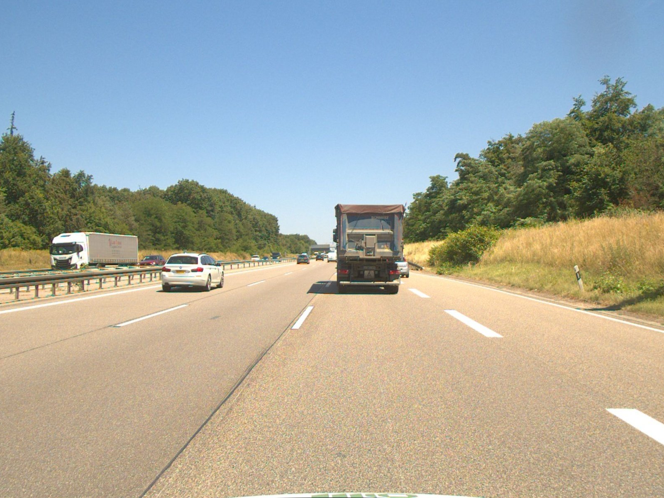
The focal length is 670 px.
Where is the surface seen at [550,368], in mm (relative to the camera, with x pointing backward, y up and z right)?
(-9078, -1539, 2947)

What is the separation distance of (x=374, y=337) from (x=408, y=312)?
5.43 meters

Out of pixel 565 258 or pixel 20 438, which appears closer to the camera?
pixel 20 438

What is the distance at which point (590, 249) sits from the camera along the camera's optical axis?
2869 centimetres

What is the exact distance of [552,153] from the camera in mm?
68910

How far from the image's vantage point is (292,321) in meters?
15.5

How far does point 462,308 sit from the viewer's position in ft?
62.8

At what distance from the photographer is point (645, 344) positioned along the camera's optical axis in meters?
11.7

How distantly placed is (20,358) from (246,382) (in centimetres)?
408

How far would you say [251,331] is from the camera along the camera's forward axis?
43.7ft

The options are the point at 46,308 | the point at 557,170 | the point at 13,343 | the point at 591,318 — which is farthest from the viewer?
the point at 557,170

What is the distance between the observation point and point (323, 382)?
318 inches

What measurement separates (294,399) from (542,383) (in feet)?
10.1

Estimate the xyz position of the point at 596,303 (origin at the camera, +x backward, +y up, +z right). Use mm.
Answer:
(-21039, -1635, 8278)

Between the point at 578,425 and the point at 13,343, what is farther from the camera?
the point at 13,343

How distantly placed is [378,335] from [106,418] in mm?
7288

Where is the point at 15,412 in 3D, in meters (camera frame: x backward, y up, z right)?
(-6.57, -1.53, -3.10)

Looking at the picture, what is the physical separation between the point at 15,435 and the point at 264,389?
2692mm

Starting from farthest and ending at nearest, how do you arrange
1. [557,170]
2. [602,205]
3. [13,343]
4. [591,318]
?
[557,170] → [602,205] → [591,318] → [13,343]

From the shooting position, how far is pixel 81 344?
1154 centimetres

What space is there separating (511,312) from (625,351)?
23.8ft

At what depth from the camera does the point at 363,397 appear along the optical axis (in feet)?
23.6
